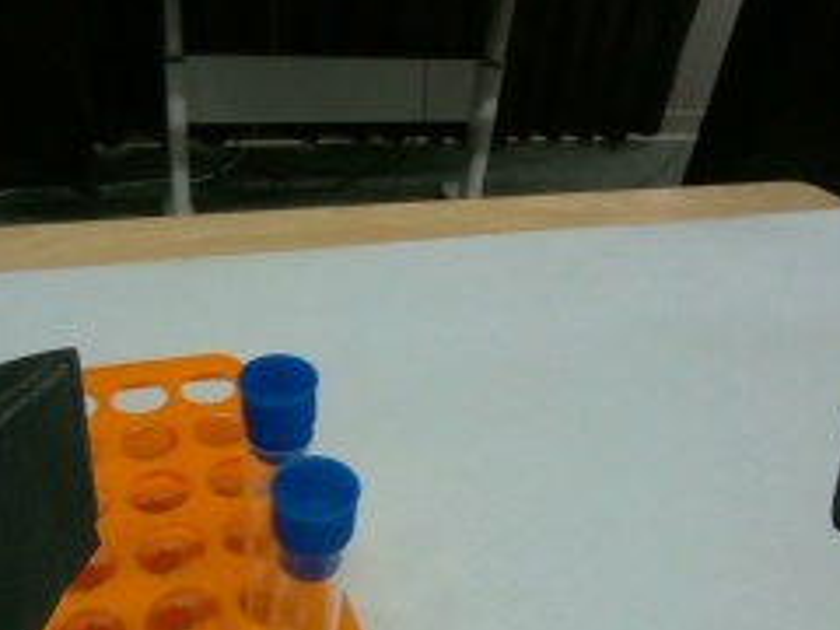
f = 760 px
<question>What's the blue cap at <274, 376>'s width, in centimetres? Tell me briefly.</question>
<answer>The width across the blue cap at <274, 376> works out to 1.4cm.</answer>
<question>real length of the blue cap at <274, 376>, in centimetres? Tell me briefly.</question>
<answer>Physically, the blue cap at <274, 376> is about 2.0cm in length.</answer>
